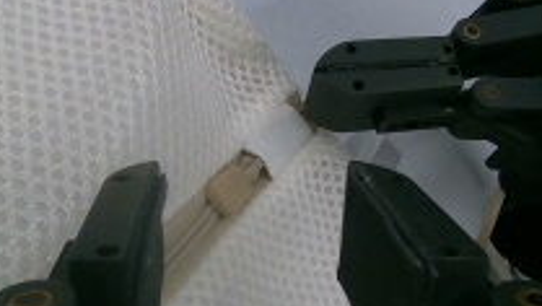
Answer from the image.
Pixel (x=45, y=117) vs pixel (x=309, y=255), which is nearer the lens? pixel (x=45, y=117)
does pixel (x=387, y=94) sit closer to the lens than pixel (x=424, y=226) does
Write 1 for yes and 0 for no. 0
Guess how far pixel (x=193, y=255) is from the lens. Spell it out. six inches
